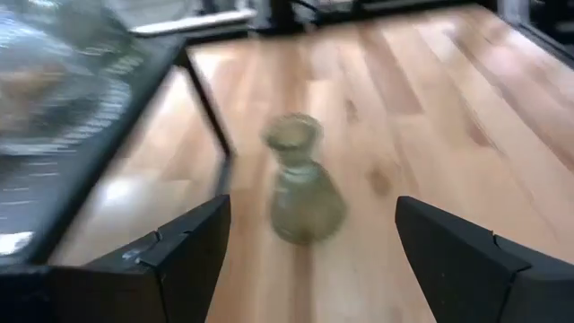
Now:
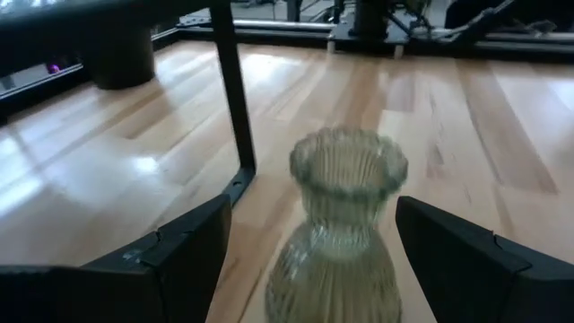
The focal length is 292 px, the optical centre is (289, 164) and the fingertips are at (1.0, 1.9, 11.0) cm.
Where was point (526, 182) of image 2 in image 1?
[405, 108]
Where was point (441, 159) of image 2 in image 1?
[354, 108]
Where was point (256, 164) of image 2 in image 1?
[235, 150]
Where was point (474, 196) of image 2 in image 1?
[377, 127]
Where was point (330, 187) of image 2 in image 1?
[287, 145]
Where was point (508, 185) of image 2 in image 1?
[395, 113]
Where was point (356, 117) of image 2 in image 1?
[291, 91]
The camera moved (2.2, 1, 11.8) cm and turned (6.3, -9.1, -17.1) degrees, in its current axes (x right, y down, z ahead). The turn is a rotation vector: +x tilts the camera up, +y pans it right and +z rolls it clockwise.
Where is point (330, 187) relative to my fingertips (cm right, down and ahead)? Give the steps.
In image 1: (287, 145)
Lens distortion: small
With the camera's turn undone = (287, 145) rotated by (-6.3, 9.1, 17.1) degrees = (334, 184)
Disparity in x = 334 - 330 = 4 px, too small to triangulate
Depth: about 13.8 cm
Right of the camera = (x - centre x) * depth / focal length = (330 - 289) * 13.8 / 292 = 1.9 cm
Down from the camera = (y - centre y) * depth / focal length = (187 - 164) * 13.8 / 292 = 1.1 cm
From the fingertips = (right, down, depth) - fingertips = (1.9, 1.1, 13.8) - (1.0, 1.9, 11.0) = (0.9, -0.8, 2.8) cm
Between the fingers? no
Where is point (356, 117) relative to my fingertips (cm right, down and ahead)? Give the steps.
In image 1: (291, 91)
Lens distortion: small, but the parallax is too slight for a reliable depth
Depth: about 34.2 cm
Right of the camera = (x - centre x) * depth / focal length = (356 - 289) * 34.2 / 292 = 7.8 cm
Down from the camera = (y - centre y) * depth / focal length = (117 - 164) * 34.2 / 292 = -5.5 cm
From the fingertips = (right, down, depth) - fingertips = (7.8, -5.5, 34.2) - (1.0, 1.9, 11.0) = (6.8, -7.4, 23.2) cm
Between the fingers? no
